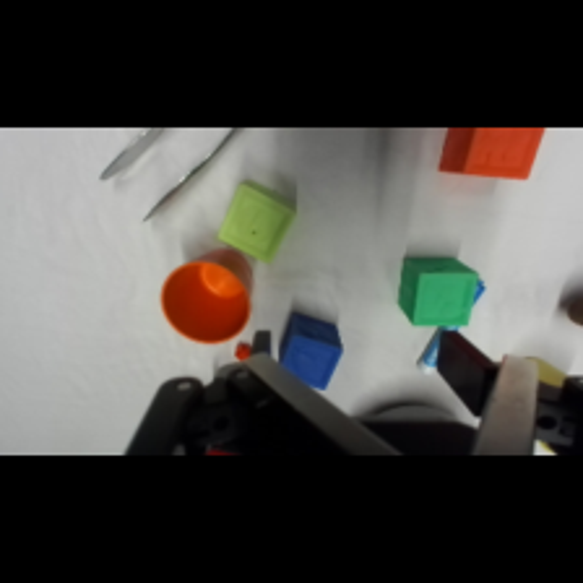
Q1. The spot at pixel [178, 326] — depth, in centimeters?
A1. Around 28.5 centimeters.

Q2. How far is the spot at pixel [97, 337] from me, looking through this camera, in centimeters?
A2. Around 37.7 centimeters.

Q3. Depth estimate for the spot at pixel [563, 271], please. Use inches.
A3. Around 13.4 inches.

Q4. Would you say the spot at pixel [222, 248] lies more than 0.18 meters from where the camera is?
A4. Yes.

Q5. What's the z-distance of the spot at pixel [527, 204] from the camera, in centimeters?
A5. Around 31.6 centimeters.

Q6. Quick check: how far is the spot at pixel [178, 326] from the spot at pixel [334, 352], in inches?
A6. Around 6.1 inches.

